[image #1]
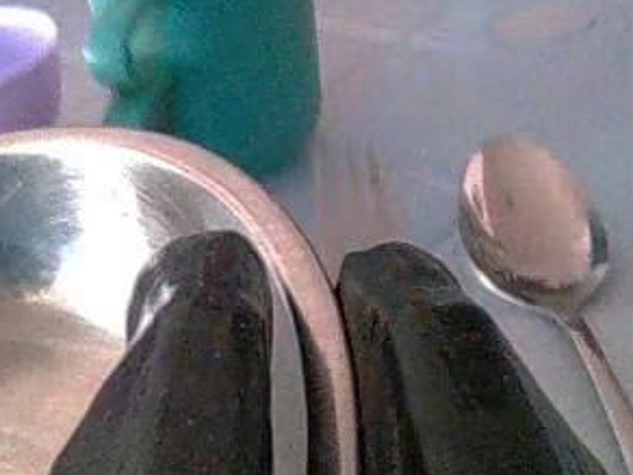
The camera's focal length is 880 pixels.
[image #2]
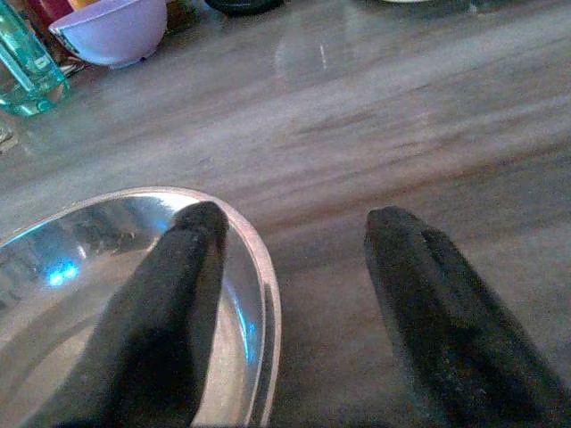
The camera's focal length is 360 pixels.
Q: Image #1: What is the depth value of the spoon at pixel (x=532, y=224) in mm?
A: 256
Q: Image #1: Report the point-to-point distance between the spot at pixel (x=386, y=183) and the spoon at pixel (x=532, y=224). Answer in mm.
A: 69
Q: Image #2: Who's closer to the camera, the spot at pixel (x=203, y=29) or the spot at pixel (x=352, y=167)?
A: spot at pixel (x=352, y=167)
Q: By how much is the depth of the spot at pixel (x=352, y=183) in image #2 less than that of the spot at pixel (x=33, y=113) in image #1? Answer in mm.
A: 127
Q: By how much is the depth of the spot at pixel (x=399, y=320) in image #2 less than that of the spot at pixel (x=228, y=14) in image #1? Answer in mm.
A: 193
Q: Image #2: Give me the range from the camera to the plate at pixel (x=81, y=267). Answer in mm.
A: 172
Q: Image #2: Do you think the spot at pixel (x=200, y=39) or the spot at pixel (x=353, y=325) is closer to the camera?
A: spot at pixel (x=353, y=325)
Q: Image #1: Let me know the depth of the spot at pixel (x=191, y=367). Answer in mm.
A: 71
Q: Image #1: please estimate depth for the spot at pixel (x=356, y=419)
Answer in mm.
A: 82
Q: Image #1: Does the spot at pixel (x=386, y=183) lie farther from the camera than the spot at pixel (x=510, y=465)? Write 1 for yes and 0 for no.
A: 1
